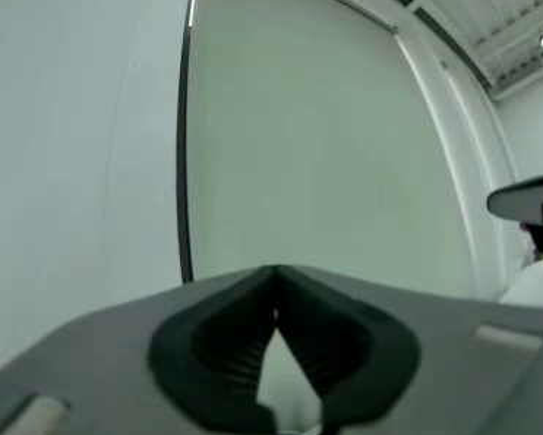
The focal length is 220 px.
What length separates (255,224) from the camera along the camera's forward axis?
0.513 meters

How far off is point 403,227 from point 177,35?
927 millimetres

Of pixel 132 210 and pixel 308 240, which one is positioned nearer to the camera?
pixel 132 210

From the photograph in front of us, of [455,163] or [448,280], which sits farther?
[455,163]

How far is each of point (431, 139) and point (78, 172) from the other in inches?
60.64

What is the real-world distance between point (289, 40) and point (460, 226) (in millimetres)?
1361

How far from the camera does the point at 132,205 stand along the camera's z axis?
10.95 inches

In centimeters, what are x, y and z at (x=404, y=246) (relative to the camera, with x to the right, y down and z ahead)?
(49.0, 12.7, 77.6)

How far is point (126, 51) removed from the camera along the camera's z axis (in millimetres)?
280

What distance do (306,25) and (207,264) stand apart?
3.421 feet

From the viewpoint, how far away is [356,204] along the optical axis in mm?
680

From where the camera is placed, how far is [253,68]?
574 millimetres

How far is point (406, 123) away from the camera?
0.973m

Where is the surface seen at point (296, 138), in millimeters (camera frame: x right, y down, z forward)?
(74, -227, 608)

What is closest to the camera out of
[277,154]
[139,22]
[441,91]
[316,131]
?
[139,22]

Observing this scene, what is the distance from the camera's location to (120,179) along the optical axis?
27.2 centimetres

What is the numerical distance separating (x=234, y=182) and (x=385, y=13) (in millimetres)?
1899

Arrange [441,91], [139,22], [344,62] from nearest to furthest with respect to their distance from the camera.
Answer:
[139,22] → [344,62] → [441,91]

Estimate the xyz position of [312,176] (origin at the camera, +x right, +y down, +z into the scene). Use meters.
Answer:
(0.117, -0.113, 0.611)

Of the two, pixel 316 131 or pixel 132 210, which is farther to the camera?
pixel 316 131

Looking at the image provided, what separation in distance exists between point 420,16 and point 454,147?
1.499 m

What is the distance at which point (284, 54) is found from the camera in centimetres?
64.6

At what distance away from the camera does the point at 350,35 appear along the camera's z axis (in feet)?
3.022
